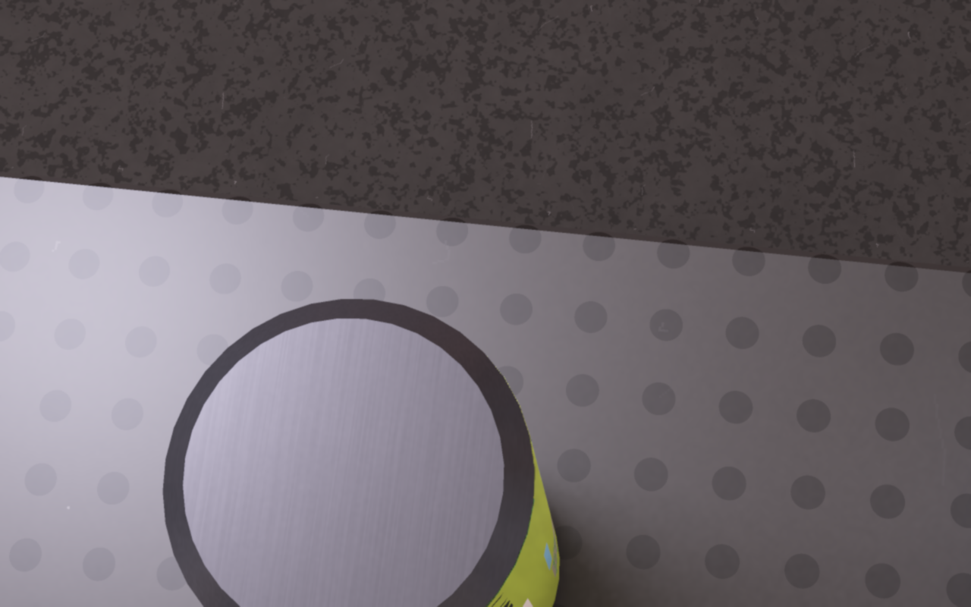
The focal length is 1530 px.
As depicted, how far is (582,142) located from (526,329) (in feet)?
2.321

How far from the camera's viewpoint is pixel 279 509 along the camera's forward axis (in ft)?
0.696

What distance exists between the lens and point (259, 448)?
21.5cm

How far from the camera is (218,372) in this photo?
0.721 ft

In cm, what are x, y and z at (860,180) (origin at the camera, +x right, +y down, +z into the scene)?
(25.1, -8.2, 102.8)

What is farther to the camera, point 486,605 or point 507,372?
point 507,372

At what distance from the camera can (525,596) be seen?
0.253 metres

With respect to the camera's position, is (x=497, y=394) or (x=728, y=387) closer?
(x=497, y=394)

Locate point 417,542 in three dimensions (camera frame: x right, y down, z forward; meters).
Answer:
(-0.009, 0.033, 0.210)

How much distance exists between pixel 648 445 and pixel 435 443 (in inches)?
5.52

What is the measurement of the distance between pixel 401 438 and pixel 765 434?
0.151 metres

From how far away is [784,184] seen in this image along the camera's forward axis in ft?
3.384

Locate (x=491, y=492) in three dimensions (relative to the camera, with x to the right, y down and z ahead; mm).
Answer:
(1, 26, 211)

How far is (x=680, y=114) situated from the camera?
3.446 feet

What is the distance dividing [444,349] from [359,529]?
28mm

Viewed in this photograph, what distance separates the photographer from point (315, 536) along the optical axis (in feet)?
0.692

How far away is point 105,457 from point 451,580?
0.168 m

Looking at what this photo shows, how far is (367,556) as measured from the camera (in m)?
0.210

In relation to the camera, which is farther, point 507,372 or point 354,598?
point 507,372

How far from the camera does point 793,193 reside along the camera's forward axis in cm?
103.0
